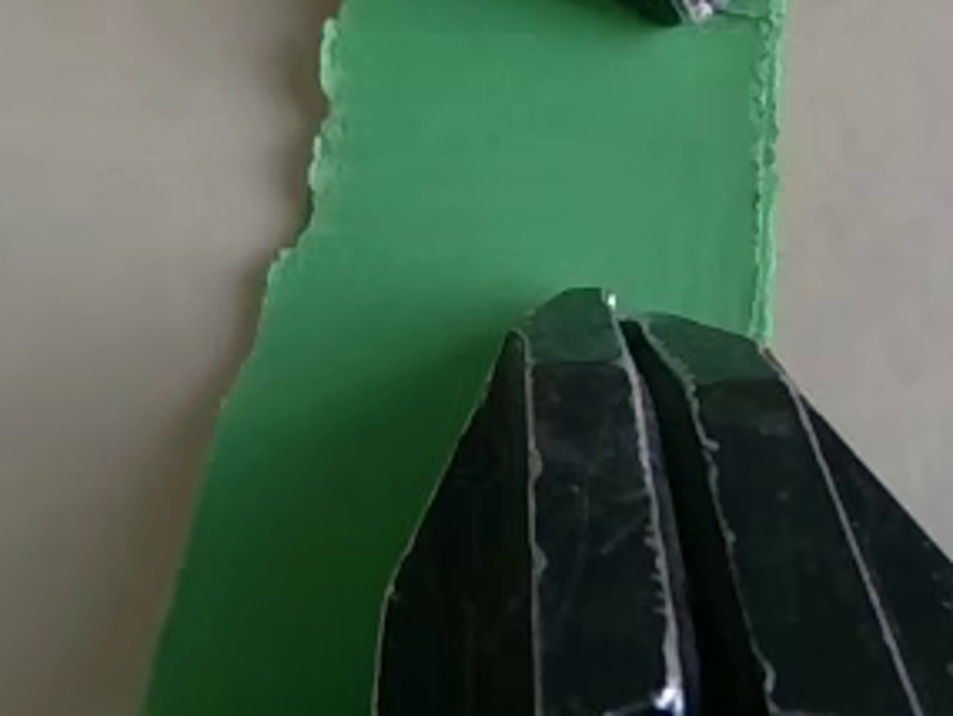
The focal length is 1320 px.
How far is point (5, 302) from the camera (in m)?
0.102
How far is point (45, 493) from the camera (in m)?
0.097
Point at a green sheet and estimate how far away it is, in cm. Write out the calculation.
Pixel: (523, 145)
Opposite edges: (315, 200), (766, 325)
Apparent size = √((766 - 315)² + (325 - 200)²) = 468 px
Real size ≈ 3.9 cm
Depth = focal length × real size / apparent size = 1320 × 3.9 / 468 = 11.0 cm
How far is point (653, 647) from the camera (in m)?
0.061
